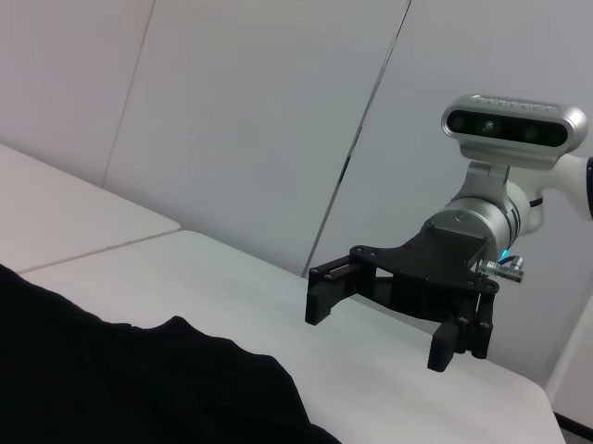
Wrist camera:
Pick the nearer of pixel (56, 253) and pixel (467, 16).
pixel (56, 253)
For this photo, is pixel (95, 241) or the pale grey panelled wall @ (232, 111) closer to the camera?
pixel (95, 241)
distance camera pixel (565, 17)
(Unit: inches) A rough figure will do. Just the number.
29
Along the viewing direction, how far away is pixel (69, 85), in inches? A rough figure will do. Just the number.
36
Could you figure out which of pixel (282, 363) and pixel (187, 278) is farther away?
pixel (187, 278)
